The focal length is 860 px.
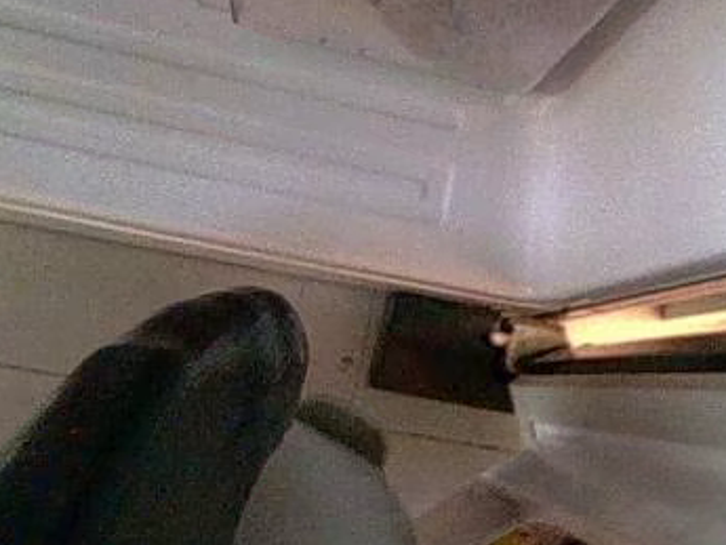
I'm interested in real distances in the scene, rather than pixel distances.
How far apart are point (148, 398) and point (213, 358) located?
11 mm

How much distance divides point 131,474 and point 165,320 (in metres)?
0.023

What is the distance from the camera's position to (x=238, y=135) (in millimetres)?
392

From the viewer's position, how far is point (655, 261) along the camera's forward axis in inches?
11.06

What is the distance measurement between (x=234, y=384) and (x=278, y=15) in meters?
0.304

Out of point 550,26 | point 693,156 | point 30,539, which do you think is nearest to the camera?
point 30,539

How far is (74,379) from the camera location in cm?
7.6

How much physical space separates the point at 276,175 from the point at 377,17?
0.289 feet

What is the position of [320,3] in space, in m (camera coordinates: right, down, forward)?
(-0.016, -0.108, 0.342)

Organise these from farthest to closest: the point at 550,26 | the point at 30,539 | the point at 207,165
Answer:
the point at 207,165
the point at 550,26
the point at 30,539

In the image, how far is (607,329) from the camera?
356 mm

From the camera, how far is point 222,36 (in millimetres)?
396

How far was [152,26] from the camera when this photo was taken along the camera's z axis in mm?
393

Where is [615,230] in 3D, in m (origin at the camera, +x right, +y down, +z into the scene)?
(0.096, -0.016, 0.316)

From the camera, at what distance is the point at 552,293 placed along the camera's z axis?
0.381m

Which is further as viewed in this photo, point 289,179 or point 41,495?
point 289,179

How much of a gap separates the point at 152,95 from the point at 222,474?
0.330 m

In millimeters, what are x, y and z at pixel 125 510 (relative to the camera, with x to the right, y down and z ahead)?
(-17, 17, 66)

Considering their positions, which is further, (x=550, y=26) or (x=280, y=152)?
(x=280, y=152)

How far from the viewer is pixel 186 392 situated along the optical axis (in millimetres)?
76

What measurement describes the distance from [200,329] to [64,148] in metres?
0.322

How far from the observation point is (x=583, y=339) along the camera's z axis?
38.2 centimetres
